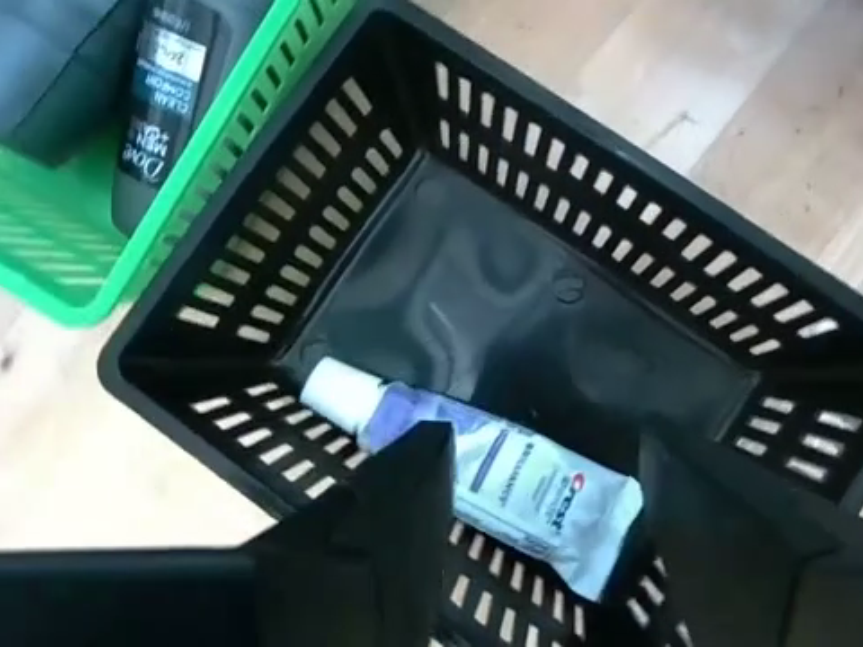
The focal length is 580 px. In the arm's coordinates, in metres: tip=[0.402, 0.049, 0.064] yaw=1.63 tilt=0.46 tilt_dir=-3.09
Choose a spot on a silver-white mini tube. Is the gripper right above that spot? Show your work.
Silver-white mini tube: at (504, 477)
Where the gripper would land: (524, 417)
Offset right in the image ≈ -0.007 m
Offset up in the image ≈ -0.017 m
Image right, in the arm's axes = (cos(yaw), sin(yaw)) = (cos(1.63), sin(1.63)) = (-0.059, 0.998)
Image up, in the arm's axes = (-sin(yaw), cos(yaw)) = (-0.998, -0.059)
Move = offset right × image right + offset up × image up = -0.007 × (-0.059, 0.998) + (-0.017) × (-0.998, -0.059) = (0.017, -0.006) m
Goal = tip + move = (0.402, 0.049) + (0.017, -0.006) = (0.419, 0.043) m
Length of the move = √(0.017² + (-0.006)²) = 0.018 m
Lined up (within 0.02 m)? 0.018 < 0.02, so yes
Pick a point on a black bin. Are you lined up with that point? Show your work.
Black bin: at (845, 342)
Where the gripper would land: (524, 417)
Offset right in the image ≈ 0.072 m
Offset up in the image ≈ 0.018 m
Image right, in the arm's axes = (cos(yaw), sin(yaw)) = (cos(1.63), sin(1.63)) = (-0.059, 0.998)
Image up, in the arm's axes = (-sin(yaw), cos(yaw)) = (-0.998, -0.059)
Move = offset right × image right + offset up × image up = 0.072 × (-0.059, 0.998) + 0.018 × (-0.998, -0.059) = (-0.022, 0.071) m
Goal = tip + move = (0.402, 0.049) + (-0.022, 0.071) = (0.380, 0.120) m
Length of the move = √((-0.022)² + 0.071²) = 0.074 m
Lined up (within 0.02 m)? 0.074 ≥ 0.02, so no
